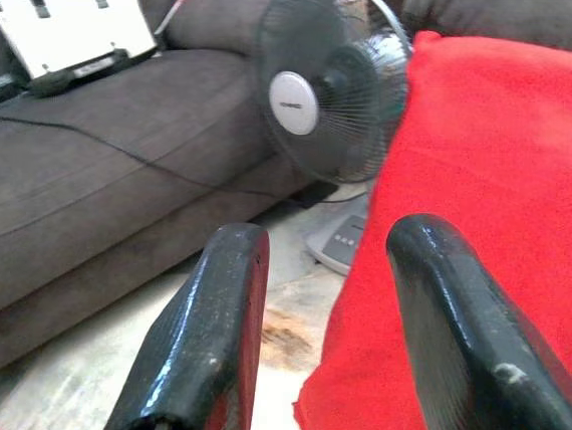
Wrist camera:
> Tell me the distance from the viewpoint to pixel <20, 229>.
69.2cm
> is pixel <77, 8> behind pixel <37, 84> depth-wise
yes
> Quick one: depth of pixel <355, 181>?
71.2cm
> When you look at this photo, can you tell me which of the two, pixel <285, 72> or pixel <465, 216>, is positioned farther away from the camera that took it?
pixel <285, 72>
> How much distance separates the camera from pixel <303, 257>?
97.6cm
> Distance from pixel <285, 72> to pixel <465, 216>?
39.3cm
